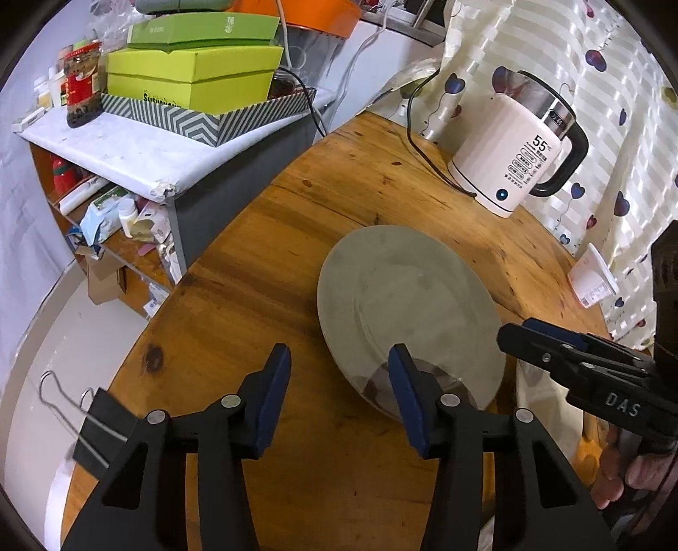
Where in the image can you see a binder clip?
(102, 432)

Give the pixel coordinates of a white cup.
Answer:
(591, 278)

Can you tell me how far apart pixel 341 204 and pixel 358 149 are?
0.432 ft

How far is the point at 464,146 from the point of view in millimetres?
349

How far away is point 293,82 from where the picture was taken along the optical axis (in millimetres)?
311

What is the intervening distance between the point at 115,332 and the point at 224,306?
2.656 feet

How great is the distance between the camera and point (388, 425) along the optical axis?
0.130 m

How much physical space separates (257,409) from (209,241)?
31.3 cm

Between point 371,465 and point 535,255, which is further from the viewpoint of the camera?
point 535,255

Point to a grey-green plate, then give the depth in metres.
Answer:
(403, 305), 0.170 metres

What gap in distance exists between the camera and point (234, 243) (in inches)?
6.45

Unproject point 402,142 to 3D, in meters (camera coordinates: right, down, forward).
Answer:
(0.111, -0.240, 0.386)

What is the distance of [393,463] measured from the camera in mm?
118

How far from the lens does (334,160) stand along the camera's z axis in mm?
265

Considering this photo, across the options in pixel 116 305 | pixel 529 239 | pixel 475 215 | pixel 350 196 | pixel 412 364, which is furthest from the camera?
pixel 116 305

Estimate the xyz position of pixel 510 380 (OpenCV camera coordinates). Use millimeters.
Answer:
(148, 83, 176)

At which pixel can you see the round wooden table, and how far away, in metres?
(263, 254), 0.167 metres

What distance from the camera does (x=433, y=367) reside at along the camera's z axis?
149mm

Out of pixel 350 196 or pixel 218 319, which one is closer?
pixel 218 319

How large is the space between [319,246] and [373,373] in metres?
0.099

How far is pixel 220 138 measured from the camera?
219 millimetres
